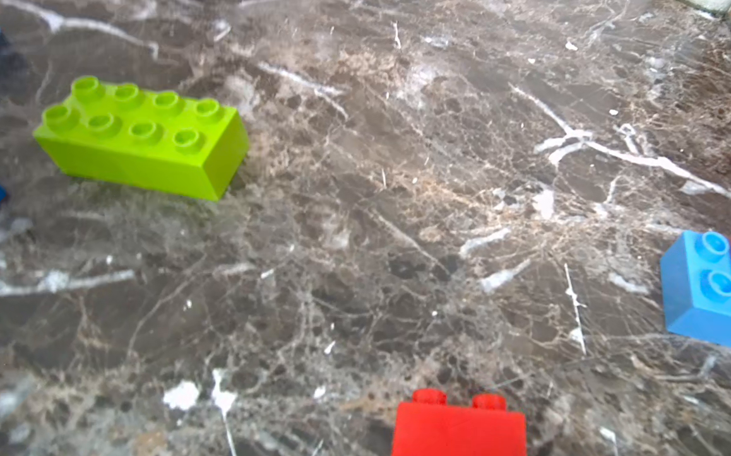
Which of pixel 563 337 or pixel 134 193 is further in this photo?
pixel 134 193

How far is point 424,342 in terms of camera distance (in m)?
0.144

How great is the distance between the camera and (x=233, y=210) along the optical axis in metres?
0.183

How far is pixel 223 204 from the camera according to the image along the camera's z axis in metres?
0.185

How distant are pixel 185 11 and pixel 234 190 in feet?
0.444

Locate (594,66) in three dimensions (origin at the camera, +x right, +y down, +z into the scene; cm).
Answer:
(13.3, -8.8, 23.0)

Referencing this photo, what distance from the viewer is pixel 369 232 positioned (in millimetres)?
173

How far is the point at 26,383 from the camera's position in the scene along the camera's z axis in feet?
0.489

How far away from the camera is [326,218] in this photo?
0.585 feet

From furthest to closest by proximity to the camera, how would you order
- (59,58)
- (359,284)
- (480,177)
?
(59,58) > (480,177) > (359,284)

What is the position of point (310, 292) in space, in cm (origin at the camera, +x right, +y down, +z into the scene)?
(-1.8, 2.2, 15.9)

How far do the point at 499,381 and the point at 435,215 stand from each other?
0.225 feet

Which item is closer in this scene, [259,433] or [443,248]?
[259,433]

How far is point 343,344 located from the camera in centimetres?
14.6

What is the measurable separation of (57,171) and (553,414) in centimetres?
21.0

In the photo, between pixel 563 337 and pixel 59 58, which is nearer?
pixel 563 337

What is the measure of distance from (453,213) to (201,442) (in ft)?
0.374

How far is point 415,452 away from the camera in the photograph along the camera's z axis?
9.7 cm

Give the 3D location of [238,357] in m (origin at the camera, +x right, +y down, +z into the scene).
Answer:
(-0.040, 0.040, 0.148)

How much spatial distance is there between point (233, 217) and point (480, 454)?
0.127 m

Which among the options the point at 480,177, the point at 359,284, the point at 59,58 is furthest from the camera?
the point at 59,58

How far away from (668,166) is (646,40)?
10.6 centimetres

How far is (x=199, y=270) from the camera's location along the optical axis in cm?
16.8
